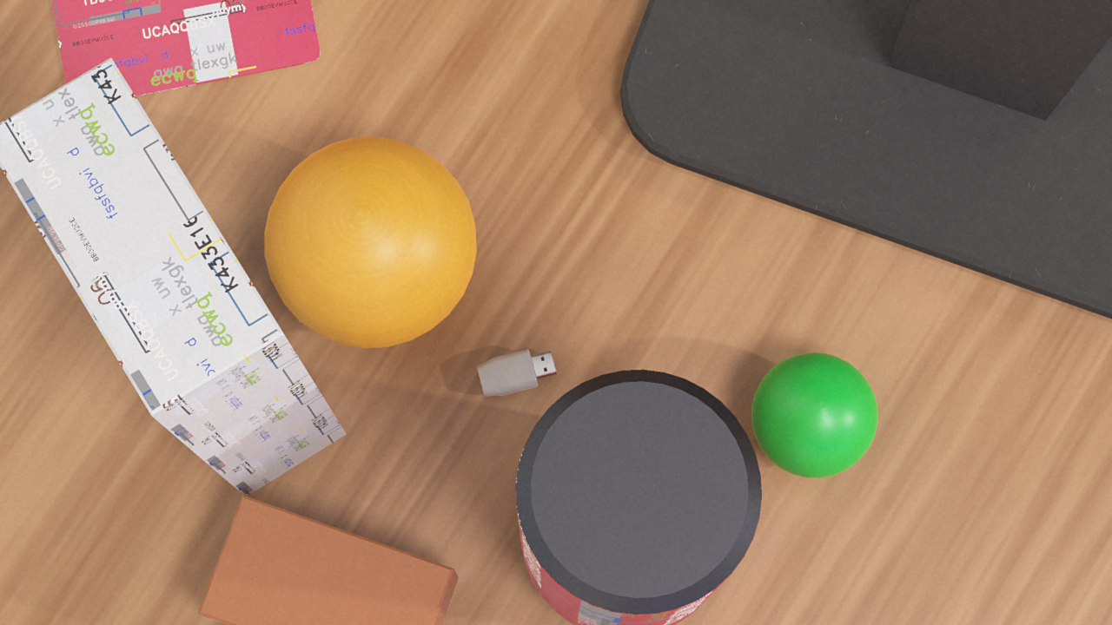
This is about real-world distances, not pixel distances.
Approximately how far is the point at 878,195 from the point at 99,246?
277 millimetres

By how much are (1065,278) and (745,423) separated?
0.376 ft

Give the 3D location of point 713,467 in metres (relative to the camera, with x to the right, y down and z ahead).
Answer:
(0.042, 0.041, 0.566)

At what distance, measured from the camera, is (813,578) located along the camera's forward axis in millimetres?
682

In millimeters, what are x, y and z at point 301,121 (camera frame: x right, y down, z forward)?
(-85, -64, 713)

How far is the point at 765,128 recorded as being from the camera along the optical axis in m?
0.702

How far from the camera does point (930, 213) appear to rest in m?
0.696

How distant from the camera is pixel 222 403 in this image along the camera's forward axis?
1.818 feet

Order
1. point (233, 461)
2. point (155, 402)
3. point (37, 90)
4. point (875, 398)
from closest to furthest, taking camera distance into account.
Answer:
point (155, 402) → point (233, 461) → point (875, 398) → point (37, 90)

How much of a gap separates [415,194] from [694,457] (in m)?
0.134

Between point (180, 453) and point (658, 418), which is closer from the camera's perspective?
point (658, 418)

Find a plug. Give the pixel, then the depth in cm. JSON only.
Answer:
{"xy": [514, 372], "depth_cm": 68.7}

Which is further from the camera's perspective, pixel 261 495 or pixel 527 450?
pixel 261 495

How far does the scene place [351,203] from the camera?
63.8 cm

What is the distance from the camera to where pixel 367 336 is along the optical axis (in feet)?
2.147

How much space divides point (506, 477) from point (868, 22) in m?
0.194

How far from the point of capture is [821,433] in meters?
0.653

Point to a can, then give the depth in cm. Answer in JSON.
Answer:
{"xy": [635, 499], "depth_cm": 56.4}

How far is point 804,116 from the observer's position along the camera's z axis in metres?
0.703
